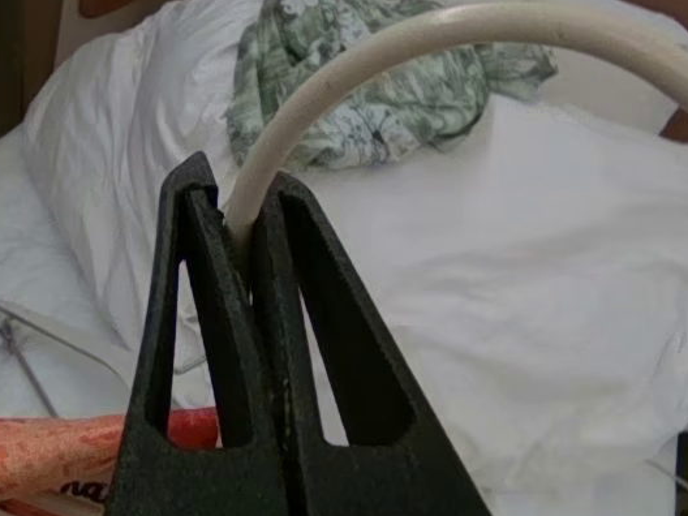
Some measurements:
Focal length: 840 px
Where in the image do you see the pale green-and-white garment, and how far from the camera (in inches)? (403, 111), 39.7in
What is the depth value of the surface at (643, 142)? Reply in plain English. Approximately 49.1in.
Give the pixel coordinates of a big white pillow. (514, 270)
